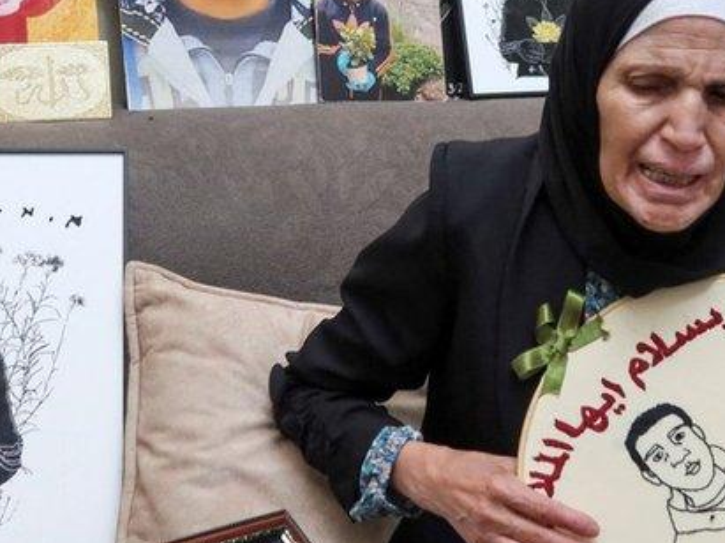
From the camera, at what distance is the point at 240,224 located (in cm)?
178

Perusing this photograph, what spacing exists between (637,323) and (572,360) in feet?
0.24

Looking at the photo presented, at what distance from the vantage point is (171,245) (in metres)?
1.76

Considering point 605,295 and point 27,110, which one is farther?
point 27,110

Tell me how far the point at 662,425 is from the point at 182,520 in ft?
1.88

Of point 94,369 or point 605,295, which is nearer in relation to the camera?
point 605,295

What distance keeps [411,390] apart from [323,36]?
0.65 m

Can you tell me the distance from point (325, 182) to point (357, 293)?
15.8 inches

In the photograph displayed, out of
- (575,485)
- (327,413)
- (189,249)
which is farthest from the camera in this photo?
(189,249)

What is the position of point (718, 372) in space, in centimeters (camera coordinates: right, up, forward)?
(33, -9, 127)

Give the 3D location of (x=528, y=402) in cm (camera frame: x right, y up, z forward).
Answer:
(16, -13, 134)

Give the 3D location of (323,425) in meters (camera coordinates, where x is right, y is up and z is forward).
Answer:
(-0.04, -0.16, 1.46)

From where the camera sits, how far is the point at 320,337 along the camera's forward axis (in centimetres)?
149

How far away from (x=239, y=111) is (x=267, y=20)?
20cm

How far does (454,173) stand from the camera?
1406 millimetres

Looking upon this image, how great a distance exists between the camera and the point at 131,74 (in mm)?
1988

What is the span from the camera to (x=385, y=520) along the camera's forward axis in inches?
62.0

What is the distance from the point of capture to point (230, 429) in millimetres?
1585

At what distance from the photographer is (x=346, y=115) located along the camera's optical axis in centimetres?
189

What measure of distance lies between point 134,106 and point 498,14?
0.56 m

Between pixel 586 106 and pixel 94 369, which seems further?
pixel 94 369

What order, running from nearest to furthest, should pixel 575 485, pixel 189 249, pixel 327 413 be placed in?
1. pixel 575 485
2. pixel 327 413
3. pixel 189 249

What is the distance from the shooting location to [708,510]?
4.07 feet
